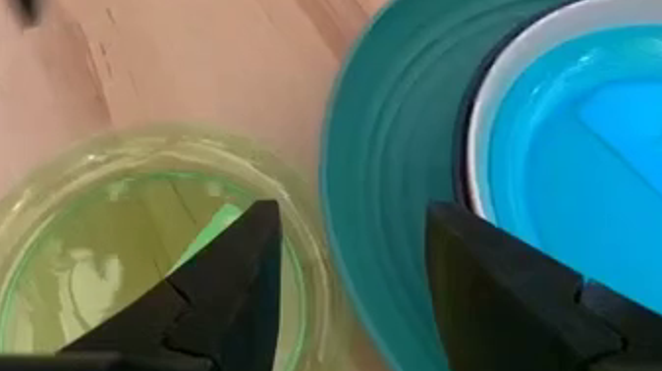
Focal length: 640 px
Tell me if the tool tip is pointed at the large teal plate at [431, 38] with no more than 0.039 metres of miss. Yes or no?
No

Along the approach direction, how far is the large teal plate past the fingertips (m)? Round it.
0.19

